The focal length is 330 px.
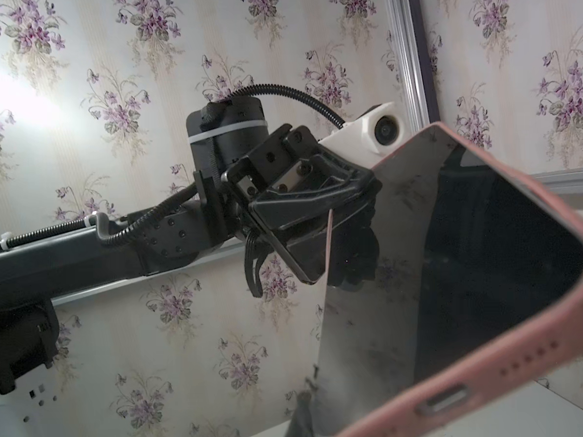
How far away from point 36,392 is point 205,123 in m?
0.346

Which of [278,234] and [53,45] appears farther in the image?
[53,45]

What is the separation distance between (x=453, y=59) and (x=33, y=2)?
85.1 cm

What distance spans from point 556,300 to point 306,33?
0.828 meters

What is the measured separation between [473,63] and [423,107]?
140 millimetres

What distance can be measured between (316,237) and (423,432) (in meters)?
0.151

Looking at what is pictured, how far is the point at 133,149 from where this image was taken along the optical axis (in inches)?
28.69

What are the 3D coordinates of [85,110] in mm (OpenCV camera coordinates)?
(-396, -197, 710)

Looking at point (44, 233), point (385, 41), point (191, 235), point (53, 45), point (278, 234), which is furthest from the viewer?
point (385, 41)

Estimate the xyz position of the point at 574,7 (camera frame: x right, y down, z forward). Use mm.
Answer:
(441, -308, 466)

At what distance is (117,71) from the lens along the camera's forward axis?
0.715m

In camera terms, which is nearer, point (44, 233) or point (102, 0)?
point (44, 233)

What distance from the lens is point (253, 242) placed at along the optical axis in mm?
274

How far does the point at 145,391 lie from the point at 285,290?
13.98 inches

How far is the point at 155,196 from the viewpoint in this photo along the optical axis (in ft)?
2.429

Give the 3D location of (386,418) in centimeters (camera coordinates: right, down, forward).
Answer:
(2.0, 3.9, 6.6)

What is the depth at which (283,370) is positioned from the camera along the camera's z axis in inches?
30.92

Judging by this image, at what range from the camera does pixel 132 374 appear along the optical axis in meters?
0.739

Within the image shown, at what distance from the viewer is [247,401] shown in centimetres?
77.2

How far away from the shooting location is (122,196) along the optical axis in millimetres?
730

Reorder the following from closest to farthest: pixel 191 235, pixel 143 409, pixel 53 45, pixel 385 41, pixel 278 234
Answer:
pixel 278 234
pixel 191 235
pixel 53 45
pixel 143 409
pixel 385 41

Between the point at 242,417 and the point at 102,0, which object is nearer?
the point at 102,0

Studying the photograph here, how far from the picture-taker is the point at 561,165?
525 millimetres
